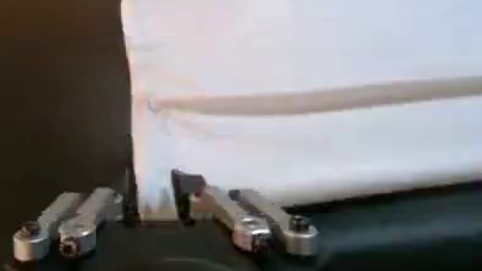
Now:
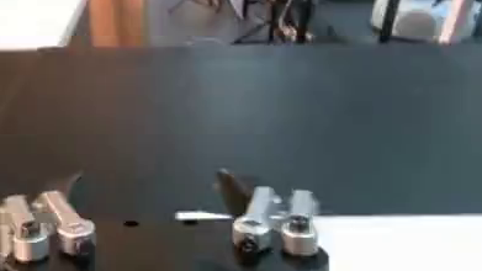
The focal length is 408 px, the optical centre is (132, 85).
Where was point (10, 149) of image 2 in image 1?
[13, 31]
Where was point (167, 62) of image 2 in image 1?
out of view
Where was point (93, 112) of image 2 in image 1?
[68, 6]
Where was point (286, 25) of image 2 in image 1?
out of view
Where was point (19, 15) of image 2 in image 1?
out of view
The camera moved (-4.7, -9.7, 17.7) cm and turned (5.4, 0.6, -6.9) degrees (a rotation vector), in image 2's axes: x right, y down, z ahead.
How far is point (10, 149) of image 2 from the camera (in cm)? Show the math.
In image 1: (13, 31)
Lens distortion: small
Without the rotation = (13, 31) rotated by (-5.4, -0.6, 6.9) degrees = (15, 56)
Shift in y = 56 - 149 = -93 px
Pixels from centre = 56 - 85 = -29 px
Depth = (focal length · move down - pixels from centre · move ahead) / shift = (408 · (-9.7) - (-29) · 17.7) / (-93) = (-3957.6 - (-513.3)) / (-93) = -3444.3 / (-93) = 37.0 cm
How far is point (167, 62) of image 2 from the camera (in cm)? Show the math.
In image 1: out of view, so can't triangulate
Depth ≈ 51.2 cm
